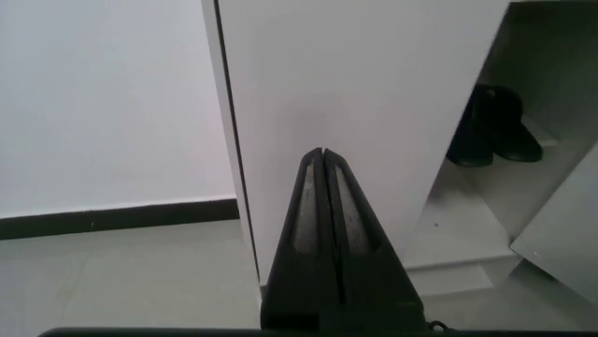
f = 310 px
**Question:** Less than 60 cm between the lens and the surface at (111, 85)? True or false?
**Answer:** true

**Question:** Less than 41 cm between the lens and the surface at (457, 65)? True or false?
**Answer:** true

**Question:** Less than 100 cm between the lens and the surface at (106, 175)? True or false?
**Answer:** true

